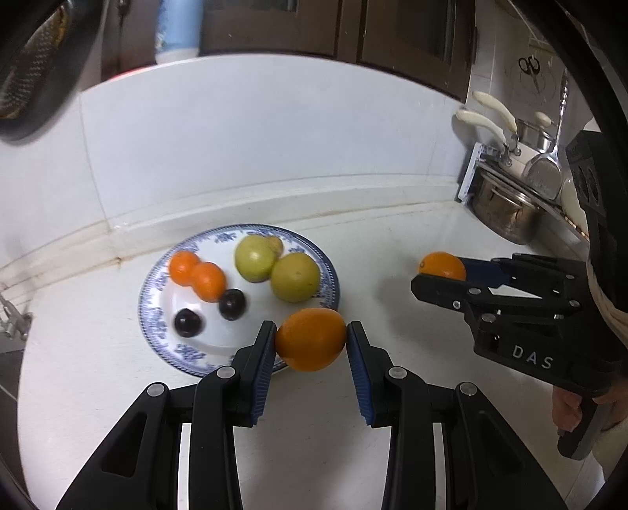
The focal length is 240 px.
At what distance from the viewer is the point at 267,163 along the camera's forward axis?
30.6 centimetres

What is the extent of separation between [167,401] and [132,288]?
250mm

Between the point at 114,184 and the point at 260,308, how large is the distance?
25.2 cm

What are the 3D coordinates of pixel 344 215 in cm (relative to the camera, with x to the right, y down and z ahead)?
(5.5, -8.6, 39.6)

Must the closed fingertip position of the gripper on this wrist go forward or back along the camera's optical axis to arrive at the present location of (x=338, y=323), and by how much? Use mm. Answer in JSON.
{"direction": "back", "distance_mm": 18}

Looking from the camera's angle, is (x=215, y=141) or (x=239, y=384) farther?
(x=215, y=141)

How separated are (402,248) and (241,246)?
0.754 feet

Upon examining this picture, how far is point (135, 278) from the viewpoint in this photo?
25.1 centimetres

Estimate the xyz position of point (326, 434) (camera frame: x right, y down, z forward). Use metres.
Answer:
(0.012, 0.128, 0.151)

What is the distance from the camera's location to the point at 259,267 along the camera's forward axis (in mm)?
237

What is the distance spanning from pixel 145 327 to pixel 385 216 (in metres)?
0.39

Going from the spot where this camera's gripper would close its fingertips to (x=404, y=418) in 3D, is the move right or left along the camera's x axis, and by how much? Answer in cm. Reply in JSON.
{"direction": "right", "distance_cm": 2.6}

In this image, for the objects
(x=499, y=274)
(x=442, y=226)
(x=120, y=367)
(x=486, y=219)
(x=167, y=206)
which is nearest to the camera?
(x=499, y=274)

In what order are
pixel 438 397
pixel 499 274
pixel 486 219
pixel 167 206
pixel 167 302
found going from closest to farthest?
pixel 438 397 < pixel 499 274 < pixel 167 302 < pixel 167 206 < pixel 486 219

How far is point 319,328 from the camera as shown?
0.351 ft

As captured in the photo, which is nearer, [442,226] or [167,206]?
[167,206]

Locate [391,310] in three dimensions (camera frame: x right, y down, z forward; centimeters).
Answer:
(8.8, 4.8, 25.1)

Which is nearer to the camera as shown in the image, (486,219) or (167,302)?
(167,302)

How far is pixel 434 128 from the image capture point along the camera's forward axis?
372 mm

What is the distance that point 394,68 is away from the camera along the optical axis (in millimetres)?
320

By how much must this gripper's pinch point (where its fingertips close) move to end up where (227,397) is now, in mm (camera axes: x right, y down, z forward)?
(-27, 8, -64)

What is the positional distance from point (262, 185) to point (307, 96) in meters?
0.14

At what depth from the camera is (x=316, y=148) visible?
0.32 metres

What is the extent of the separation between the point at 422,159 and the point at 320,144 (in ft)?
0.78

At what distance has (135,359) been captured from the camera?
0.570 ft

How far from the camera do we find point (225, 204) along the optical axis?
310 millimetres

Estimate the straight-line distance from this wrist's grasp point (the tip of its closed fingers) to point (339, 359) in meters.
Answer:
0.09
